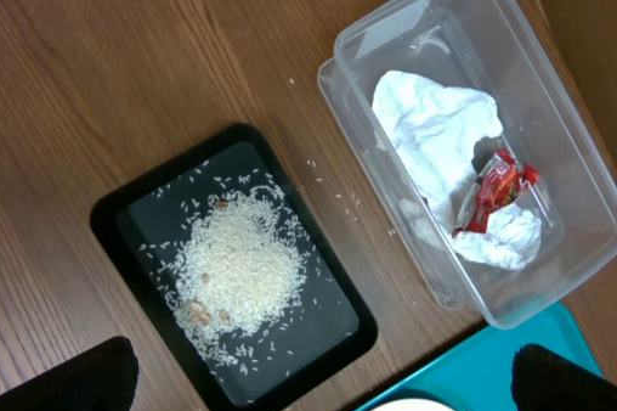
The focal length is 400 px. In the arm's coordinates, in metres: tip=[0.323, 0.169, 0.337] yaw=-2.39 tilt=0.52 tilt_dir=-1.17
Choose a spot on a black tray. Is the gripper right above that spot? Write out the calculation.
Black tray: pixel (137, 214)
Going straight down, the gripper lands at: (265, 261)
Offset right in the image ≈ -0.132 m
Offset up in the image ≈ 0.048 m
Image right, in the arm's axes = (cos(yaw), sin(yaw)) = (cos(-2.39), sin(-2.39)) = (-0.731, -0.683)
Image up, in the arm's axes = (-sin(yaw), cos(yaw)) = (0.683, -0.731)
Move = offset right · image right + offset up · image up = -0.132 · (-0.731, -0.683) + 0.048 · (0.683, -0.731) = (0.129, 0.055) m
Target = tip + move = (0.323, 0.169) + (0.129, 0.055) = (0.452, 0.224) m
Length of the move = √(0.129² + 0.055²) = 0.140 m
Lined up (within 0.02 m)? 0.140 ≥ 0.02, so no
